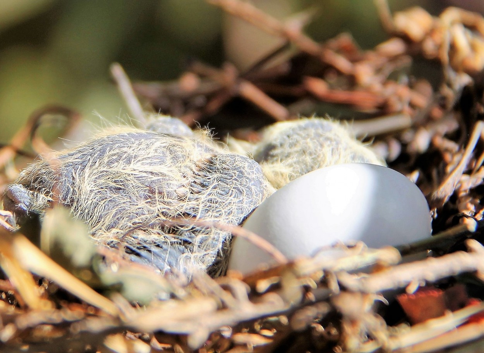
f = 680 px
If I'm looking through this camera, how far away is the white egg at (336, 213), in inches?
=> About 3.9 inches.
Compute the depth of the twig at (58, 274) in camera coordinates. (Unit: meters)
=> The depth is 0.084 meters.
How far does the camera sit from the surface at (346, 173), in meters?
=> Looks like 0.103 meters.
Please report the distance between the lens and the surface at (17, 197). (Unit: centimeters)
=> Around 11.0 centimeters.
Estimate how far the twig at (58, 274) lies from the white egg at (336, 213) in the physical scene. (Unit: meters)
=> About 0.040 meters, straight-line.
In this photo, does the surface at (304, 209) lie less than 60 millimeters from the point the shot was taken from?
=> no
